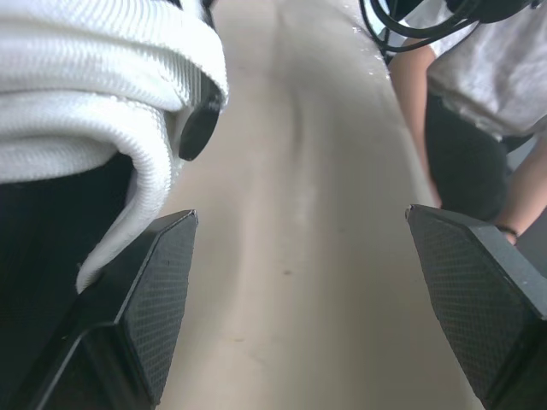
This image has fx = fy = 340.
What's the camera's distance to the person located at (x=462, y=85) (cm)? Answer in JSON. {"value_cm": 76.6}
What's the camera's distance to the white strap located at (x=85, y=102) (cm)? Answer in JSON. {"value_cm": 5.6}
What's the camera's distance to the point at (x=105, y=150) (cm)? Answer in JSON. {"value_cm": 6.8}
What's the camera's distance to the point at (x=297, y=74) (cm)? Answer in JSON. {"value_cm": 23.5}
